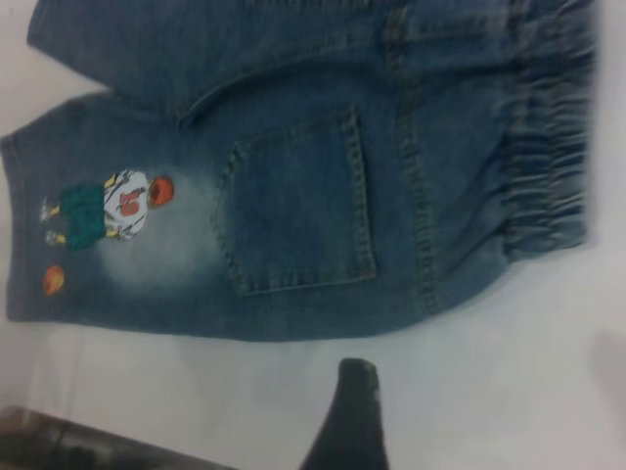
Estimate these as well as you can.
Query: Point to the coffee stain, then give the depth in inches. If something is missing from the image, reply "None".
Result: None
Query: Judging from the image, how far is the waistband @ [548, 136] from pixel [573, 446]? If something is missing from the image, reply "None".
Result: 6.3 in
